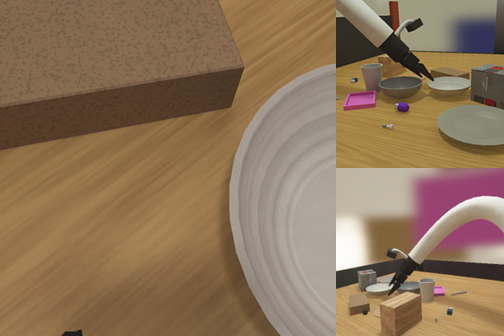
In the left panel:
[request] Pick the nearer of the spot at pixel (231, 197) and the spot at pixel (272, 60).
[A] the spot at pixel (231, 197)
[B] the spot at pixel (272, 60)
[reply] [A] the spot at pixel (231, 197)
[request] the camera and the box @ (43, 60) less than 400 mm apart?
[A] Yes
[B] No
[reply] [A] Yes
[request] Now determine: the spot at pixel (9, 335) or the spot at pixel (165, 6), which is farther from the camera?
[A] the spot at pixel (165, 6)
[B] the spot at pixel (9, 335)
[reply] [A] the spot at pixel (165, 6)
